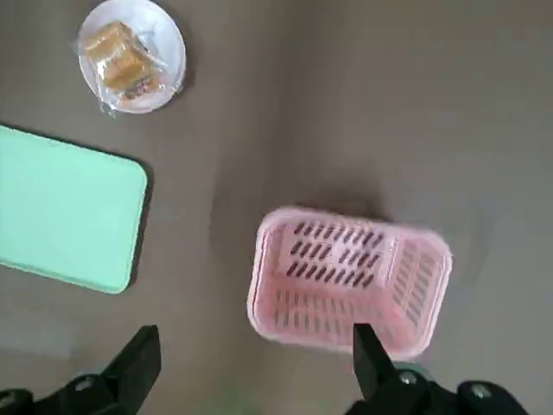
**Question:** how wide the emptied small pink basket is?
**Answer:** ~275 millimeters

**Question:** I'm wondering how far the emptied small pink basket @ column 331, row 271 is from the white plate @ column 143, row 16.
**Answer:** ~557 millimeters

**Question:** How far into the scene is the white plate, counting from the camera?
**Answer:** ~562 millimeters

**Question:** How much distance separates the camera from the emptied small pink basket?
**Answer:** ~630 millimeters

